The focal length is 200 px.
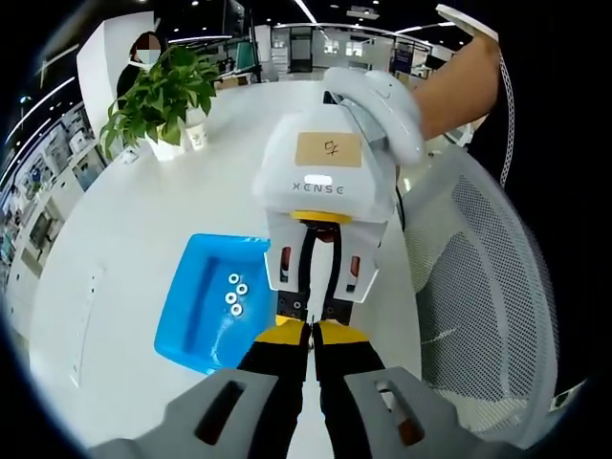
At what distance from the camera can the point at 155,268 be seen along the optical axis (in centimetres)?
26.5

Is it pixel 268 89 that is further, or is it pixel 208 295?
pixel 268 89

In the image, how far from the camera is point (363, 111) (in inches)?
3.04

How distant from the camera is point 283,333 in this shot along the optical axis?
0.095 meters

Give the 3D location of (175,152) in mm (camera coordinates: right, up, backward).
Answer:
(-418, 244, -492)

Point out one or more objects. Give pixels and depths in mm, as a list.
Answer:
- blue container (186, 325): 207 mm

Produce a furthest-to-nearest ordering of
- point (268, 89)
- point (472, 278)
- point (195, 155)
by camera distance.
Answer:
point (268, 89), point (195, 155), point (472, 278)

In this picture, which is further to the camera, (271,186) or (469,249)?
(469,249)

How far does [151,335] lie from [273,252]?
0.247m

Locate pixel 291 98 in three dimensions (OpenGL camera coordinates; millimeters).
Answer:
(-94, 664, -849)

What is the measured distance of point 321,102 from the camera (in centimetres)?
78.6

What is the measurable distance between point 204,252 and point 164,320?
118 mm

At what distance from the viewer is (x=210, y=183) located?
40.2 centimetres

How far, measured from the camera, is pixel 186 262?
22.6cm

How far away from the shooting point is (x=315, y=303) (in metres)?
0.244

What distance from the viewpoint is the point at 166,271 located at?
0.867ft

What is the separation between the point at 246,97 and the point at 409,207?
1.088 m

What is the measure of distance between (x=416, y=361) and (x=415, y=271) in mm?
154
